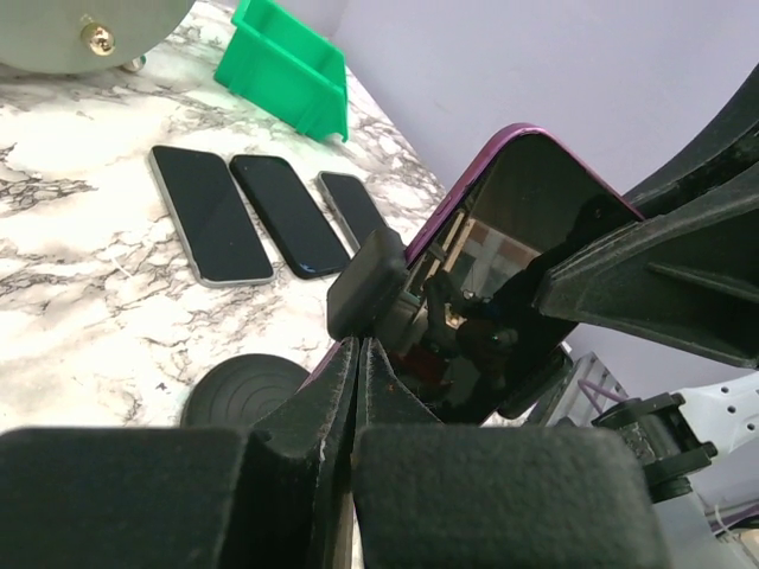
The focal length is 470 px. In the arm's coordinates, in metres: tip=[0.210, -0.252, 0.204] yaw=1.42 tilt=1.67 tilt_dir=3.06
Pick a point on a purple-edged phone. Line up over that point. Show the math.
Purple-edged phone: at (465, 338)
Where the gripper would land: (362, 349)
Offset right in the picture ≈ 0.029 m
Offset up in the picture ≈ 0.007 m
Picture right, in the arm's axes = (cos(yaw), sin(yaw)) = (cos(1.42), sin(1.42)) = (0.150, 0.989)
Picture up, in the arm's axes = (-sin(yaw), cos(yaw)) = (-0.989, 0.150)
Move = offset right × picture right + offset up × picture up = 0.029 × (0.150, 0.989) + 0.007 × (-0.989, 0.150) = (-0.003, 0.030) m
Goal = tip + move = (0.210, -0.252) + (-0.003, 0.030) = (0.207, -0.222) m
Distance to move = √((-0.003)² + 0.030²) = 0.030 m
Already lined up (within 0.02 m)? 0.030 ≥ 0.02, so no
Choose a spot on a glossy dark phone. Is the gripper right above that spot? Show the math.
Glossy dark phone: at (346, 196)
Where the gripper would land: (362, 349)
Offset right in the picture ≈ 0.080 m (measured in the arm's xy plane; from this camera angle, the point appears left of the landing spot)
Offset up in the picture ≈ 0.386 m
Picture right, in the arm's axes = (cos(yaw), sin(yaw)) = (cos(1.42), sin(1.42)) = (0.150, 0.989)
Picture up, in the arm's axes = (-sin(yaw), cos(yaw)) = (-0.989, 0.150)
Move = offset right × picture right + offset up × picture up = 0.080 × (0.150, 0.989) + 0.386 × (-0.989, 0.150) = (-0.370, 0.137) m
Goal = tip + move = (0.210, -0.252) + (-0.370, 0.137) = (-0.160, -0.115) m
Distance to move = √((-0.370)² + 0.137²) = 0.395 m
Lined up (within 0.02 m)? 0.395 ≥ 0.02, so no
